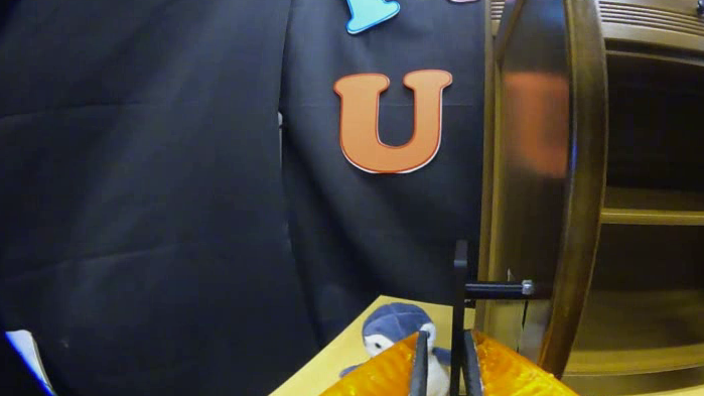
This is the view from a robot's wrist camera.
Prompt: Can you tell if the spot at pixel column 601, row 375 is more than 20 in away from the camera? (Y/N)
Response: N.

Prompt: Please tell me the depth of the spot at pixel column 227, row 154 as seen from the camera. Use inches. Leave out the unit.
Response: 27.9

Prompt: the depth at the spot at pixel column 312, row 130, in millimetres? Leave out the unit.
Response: 853

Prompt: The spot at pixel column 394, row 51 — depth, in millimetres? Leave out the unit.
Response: 736

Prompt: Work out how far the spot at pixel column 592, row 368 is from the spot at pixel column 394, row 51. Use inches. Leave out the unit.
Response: 33.6

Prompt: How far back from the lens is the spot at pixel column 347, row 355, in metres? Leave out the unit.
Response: 0.567

